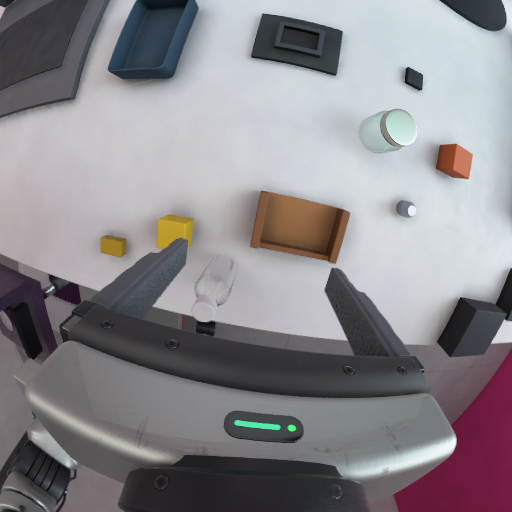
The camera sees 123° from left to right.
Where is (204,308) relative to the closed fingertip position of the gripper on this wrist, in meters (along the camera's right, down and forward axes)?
(-0.056, 0.046, 0.035)

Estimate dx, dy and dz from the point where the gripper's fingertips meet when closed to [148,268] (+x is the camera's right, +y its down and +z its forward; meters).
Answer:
(-0.067, -0.001, -0.074)

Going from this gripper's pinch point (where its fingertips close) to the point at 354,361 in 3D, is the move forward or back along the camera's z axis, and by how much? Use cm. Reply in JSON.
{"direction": "back", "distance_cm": 13.3}

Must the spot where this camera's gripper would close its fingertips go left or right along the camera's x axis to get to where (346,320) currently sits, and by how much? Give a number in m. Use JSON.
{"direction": "right", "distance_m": 0.060}

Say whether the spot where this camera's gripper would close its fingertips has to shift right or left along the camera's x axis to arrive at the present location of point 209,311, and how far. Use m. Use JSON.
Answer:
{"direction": "left", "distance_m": 0.051}

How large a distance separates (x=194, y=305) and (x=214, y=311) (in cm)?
2.2

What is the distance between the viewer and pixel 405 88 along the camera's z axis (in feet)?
0.854

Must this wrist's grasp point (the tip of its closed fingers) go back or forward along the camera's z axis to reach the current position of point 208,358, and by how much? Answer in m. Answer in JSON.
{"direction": "back", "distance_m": 0.142}

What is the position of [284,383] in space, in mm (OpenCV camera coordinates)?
(8, 37, 62)

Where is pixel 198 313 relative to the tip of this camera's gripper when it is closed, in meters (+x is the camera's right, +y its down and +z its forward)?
(-0.064, 0.053, 0.037)

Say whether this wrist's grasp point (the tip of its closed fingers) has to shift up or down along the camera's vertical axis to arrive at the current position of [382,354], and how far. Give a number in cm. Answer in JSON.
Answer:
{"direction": "down", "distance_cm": 4.0}

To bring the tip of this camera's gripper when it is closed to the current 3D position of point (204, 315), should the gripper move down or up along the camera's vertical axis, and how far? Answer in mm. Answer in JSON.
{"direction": "down", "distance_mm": 55}

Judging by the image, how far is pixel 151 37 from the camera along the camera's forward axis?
0.241 m

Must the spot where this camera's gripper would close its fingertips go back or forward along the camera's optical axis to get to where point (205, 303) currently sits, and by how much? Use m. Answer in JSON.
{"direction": "forward", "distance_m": 0.033}

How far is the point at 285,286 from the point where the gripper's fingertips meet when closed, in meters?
0.177

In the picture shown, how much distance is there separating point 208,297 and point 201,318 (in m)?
0.024

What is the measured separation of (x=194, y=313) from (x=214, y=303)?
0.080ft

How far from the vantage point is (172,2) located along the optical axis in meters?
0.204

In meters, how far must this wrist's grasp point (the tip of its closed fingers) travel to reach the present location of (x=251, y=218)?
0.148

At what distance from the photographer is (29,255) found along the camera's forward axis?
37.6cm
